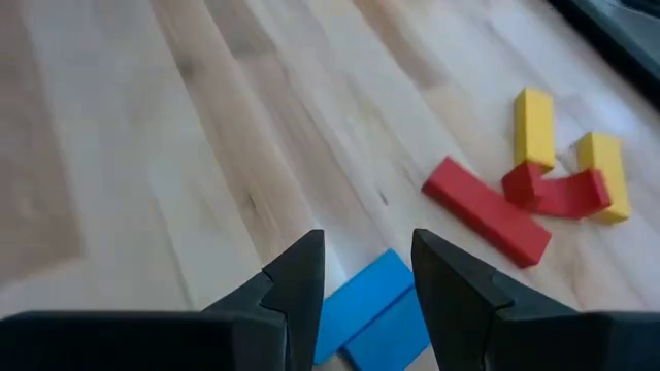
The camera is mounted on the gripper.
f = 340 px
> If y counts upward from the bottom of the image, does min(y of the long red block at column 496, row 220, y of the blue block at column 367, row 294) equal the y of the long red block at column 496, row 220?
no
> Which way should I push the yellow block at column 534, row 122 to get it closer to the blue block at column 367, row 294: left or right, from the camera's view?
left
> To get the blue block at column 367, row 294 sliding away from the long red block at column 496, row 220, which side of it do I hit, left or right, camera view?
right
